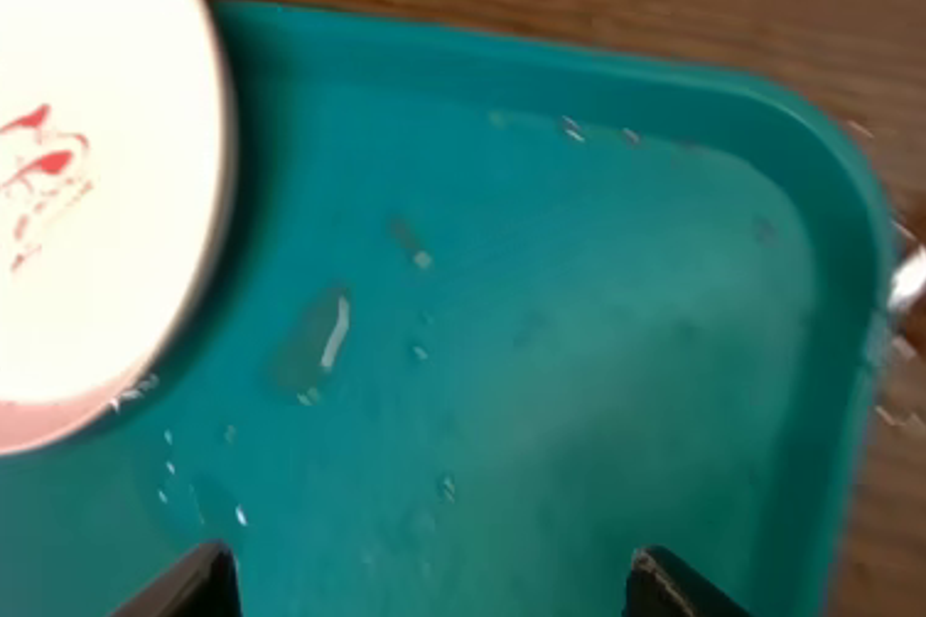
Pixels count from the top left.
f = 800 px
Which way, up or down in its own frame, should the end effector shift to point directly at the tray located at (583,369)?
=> Go down.
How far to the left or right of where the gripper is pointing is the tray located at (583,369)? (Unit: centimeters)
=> About 3.9 cm right, I think.
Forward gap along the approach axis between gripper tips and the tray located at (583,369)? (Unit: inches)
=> 4.2 in ahead.
